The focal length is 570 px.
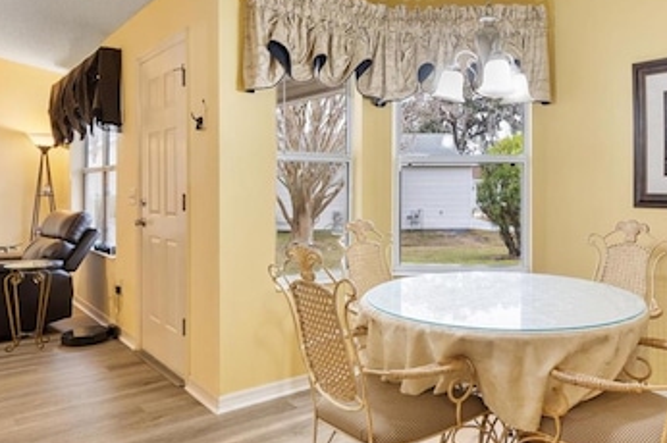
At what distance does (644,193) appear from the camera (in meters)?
2.92

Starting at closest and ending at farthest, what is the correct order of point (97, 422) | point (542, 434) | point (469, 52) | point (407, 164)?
point (542, 434), point (469, 52), point (97, 422), point (407, 164)

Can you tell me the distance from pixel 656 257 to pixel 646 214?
292mm

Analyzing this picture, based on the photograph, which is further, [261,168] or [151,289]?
[151,289]

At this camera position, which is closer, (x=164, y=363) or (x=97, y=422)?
(x=97, y=422)

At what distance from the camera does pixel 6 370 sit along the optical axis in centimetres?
414

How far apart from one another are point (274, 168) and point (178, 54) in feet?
3.23

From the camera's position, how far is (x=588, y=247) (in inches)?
126

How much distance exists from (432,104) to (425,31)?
0.47 m

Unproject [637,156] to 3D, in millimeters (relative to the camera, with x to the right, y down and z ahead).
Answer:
(1687, -358, 2936)

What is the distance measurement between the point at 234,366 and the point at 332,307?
1.72 m

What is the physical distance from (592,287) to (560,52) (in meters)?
1.72

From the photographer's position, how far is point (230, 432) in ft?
9.63

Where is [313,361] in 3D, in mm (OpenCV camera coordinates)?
(-52, 445, 1883)

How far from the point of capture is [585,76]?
126 inches

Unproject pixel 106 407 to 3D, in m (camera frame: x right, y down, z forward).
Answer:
(-1.19, 1.00, 3.36)

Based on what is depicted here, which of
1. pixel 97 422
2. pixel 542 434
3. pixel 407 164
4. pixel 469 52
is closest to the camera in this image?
pixel 542 434

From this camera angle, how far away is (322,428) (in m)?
2.89

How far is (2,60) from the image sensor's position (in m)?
6.60

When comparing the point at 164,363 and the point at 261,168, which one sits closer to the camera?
the point at 261,168

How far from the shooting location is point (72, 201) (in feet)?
21.8

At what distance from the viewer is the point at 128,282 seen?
15.4 feet

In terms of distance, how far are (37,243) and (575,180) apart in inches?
181
